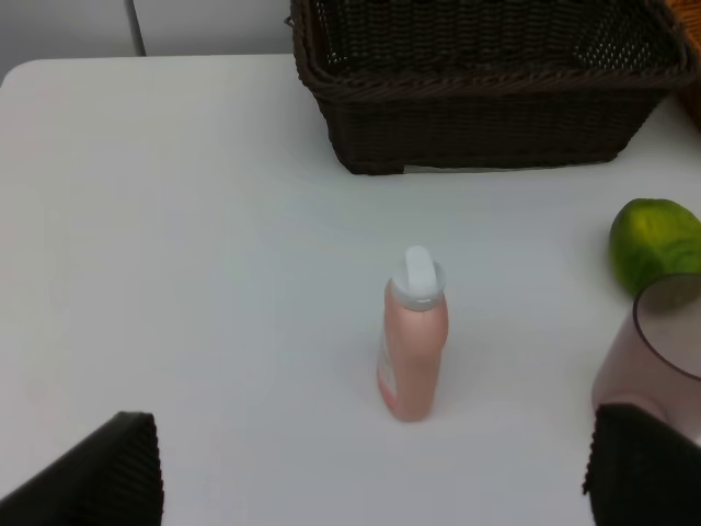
Q: Is the surface at <617, 311> less than 30cm out from the lens? (Y/N)
A: N.
Q: Does the surface at <179, 205> fall at a range of less than 80cm from the camera? (Y/N)
A: Y.
Q: Checking: how far is the surface at <410, 153> from the surface at <39, 262> in centimeters? Leave out the unit.
A: 28.1
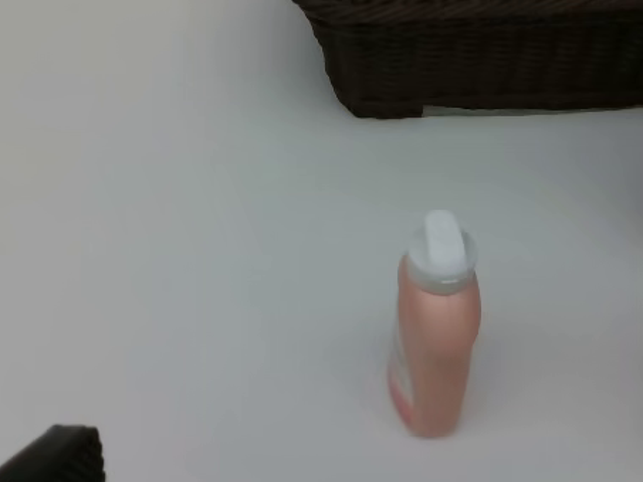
Q: Is the surface at <425, 73> less than 23cm out from the lens? (Y/N)
A: N.
Q: Does the surface at <521, 165> fall at a range of less than 20cm from the camera? (Y/N)
A: N.
Q: Checking: how far is the surface at <521, 165> from the surface at <63, 348> in centimeters? Leave out the unit.
A: 27.7
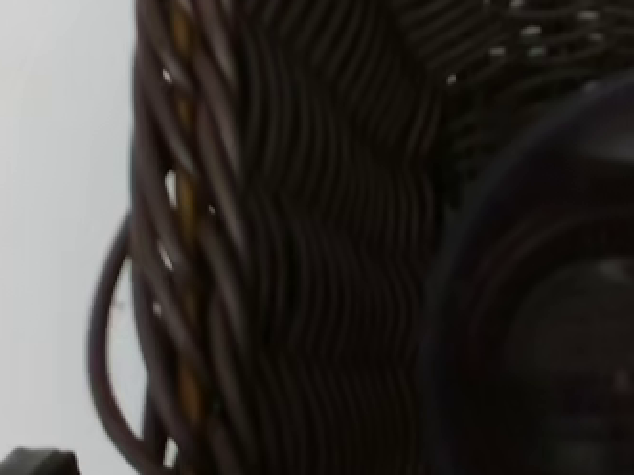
Q: Is the surface at <29, 56> less than 20cm out from the lens? (Y/N)
A: N.
Q: Does the surface at <341, 77> fall at a range of less than 10cm from the camera? (Y/N)
A: N.
Q: Checking: how far is the surface at <29, 56> from the surface at <441, 384> in centimeters? Leave out the unit.
A: 11.0
